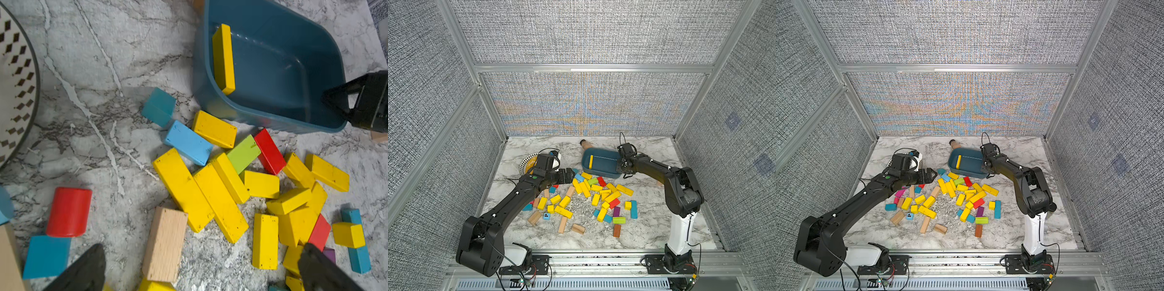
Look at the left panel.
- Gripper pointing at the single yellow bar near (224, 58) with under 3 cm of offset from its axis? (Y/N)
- N.
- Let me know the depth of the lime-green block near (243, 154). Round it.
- 27 cm.
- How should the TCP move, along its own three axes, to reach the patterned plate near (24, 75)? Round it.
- Left by 15 cm, then up by 5 cm, then forward by 12 cm.
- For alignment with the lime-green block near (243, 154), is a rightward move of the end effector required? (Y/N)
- Y.
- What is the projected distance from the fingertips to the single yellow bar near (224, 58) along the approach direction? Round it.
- 22 cm.
